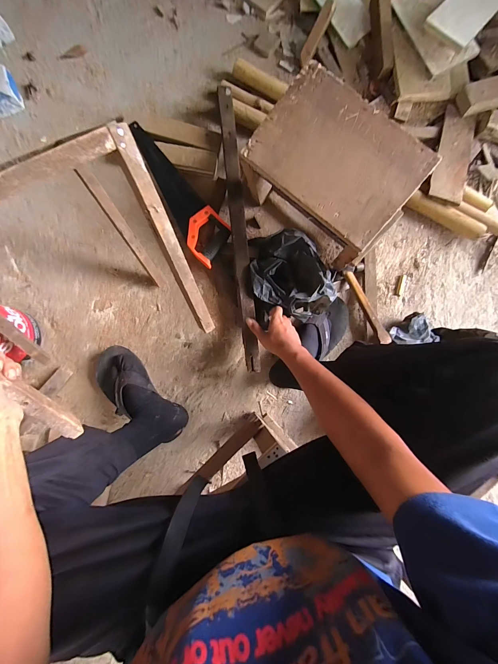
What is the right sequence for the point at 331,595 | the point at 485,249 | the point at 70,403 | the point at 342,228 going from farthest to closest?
the point at 485,249 > the point at 70,403 > the point at 342,228 > the point at 331,595

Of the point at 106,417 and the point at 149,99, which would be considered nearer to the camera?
the point at 106,417

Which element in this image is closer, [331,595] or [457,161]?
[331,595]

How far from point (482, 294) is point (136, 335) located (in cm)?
100.7

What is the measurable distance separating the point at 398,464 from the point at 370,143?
0.567m

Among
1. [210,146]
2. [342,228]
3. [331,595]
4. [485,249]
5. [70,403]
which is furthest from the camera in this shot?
[485,249]

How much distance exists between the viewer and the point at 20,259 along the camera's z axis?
0.721 m

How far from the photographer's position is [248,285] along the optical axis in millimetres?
694

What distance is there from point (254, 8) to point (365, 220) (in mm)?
860

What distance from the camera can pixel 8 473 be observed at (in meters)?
0.320

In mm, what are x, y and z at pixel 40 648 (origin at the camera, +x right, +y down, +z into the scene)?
(-211, 321, 281)

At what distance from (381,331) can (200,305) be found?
1.465 feet

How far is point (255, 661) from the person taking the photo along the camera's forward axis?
0.702 feet

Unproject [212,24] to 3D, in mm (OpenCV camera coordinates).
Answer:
(-112, -936, 845)

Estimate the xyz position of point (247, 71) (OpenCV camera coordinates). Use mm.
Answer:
(-5, -731, 778)

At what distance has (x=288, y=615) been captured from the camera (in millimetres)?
241

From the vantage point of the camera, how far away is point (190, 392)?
2.412 feet

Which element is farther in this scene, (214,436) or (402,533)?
(214,436)

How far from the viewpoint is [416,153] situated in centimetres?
52.9

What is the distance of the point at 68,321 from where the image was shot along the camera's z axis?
0.709 meters

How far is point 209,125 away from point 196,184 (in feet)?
0.703

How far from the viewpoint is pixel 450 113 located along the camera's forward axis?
79.9 cm

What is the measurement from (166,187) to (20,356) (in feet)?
1.776
